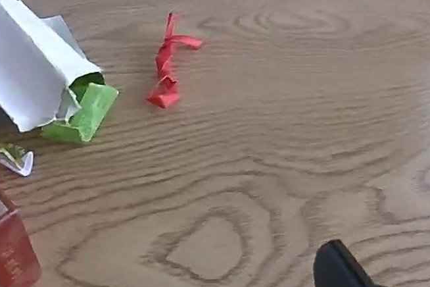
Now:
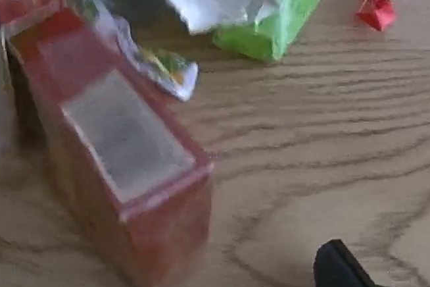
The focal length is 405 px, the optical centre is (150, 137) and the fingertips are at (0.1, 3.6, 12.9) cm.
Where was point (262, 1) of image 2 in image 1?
[67, 106]
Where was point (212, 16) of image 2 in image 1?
[36, 119]
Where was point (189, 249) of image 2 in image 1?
[23, 268]
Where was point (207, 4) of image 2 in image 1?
[32, 111]
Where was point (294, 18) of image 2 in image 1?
[97, 111]
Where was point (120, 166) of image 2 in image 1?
out of view
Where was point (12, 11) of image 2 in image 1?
out of view
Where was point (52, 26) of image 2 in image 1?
out of view
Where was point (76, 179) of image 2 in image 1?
out of view
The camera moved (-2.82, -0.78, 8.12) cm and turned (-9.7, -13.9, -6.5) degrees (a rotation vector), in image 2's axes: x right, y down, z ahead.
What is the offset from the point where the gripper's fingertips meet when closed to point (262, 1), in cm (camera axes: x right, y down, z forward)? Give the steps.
In image 1: (67, 106)
Lens distortion: too large to triangulate
Depth ≈ 13.8 cm
Right of the camera ≈ 4.1 cm
Down from the camera ≈ -5.0 cm
Offset = (right, down, depth) - fingertips = (4.1, -5.0, 13.8) - (0.1, 3.6, 12.9) = (4.0, -8.6, 0.9) cm
Is that point where the fingertips would close? no
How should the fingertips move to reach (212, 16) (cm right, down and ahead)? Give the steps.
In image 1: (36, 119)
Lens distortion: too large to triangulate
Depth ≈ 13.9 cm
Right of the camera ≈ 2.2 cm
Down from the camera ≈ -4.3 cm
Offset = (right, down, depth) - fingertips = (2.2, -4.3, 13.9) - (0.1, 3.6, 12.9) = (2.1, -7.9, 1.0) cm
Is that point where the fingertips would close? no
